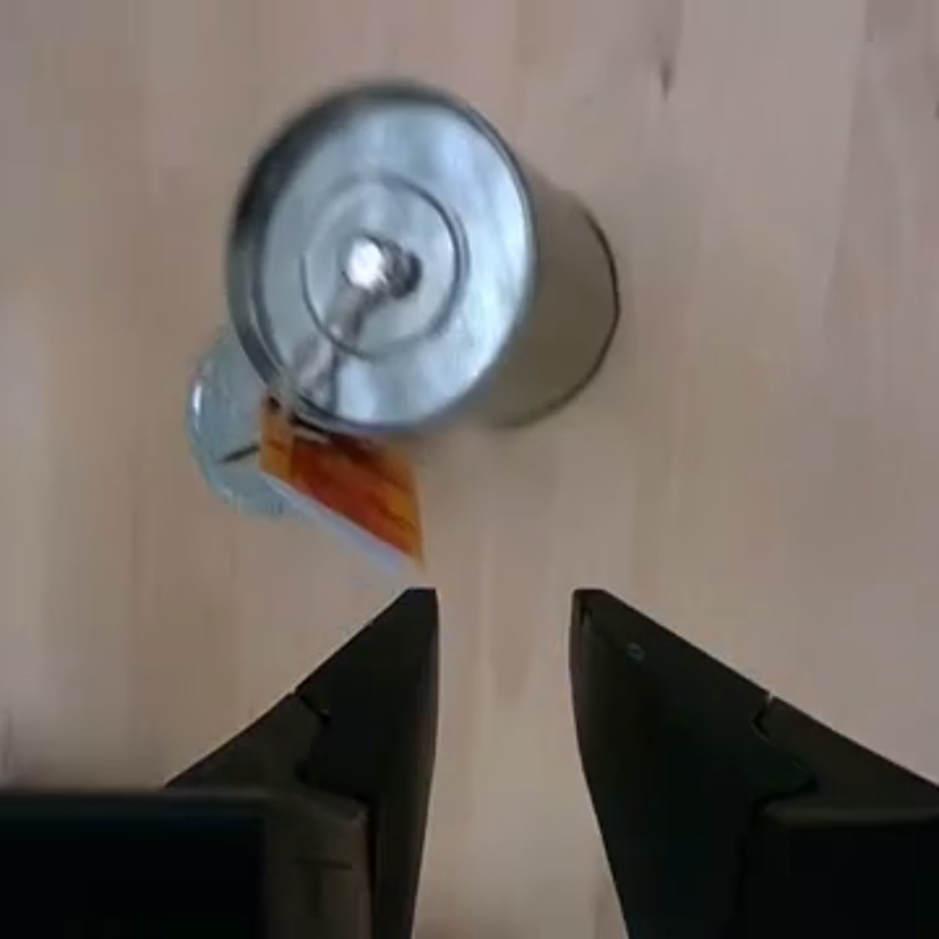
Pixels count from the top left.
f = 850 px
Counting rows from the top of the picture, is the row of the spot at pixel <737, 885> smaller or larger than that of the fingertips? Larger
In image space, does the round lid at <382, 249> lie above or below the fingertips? Above
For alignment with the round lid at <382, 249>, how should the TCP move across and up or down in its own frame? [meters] Left by 0.019 meters, then up by 0.040 meters
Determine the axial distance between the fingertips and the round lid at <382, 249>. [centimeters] Roughly 9.3 centimeters
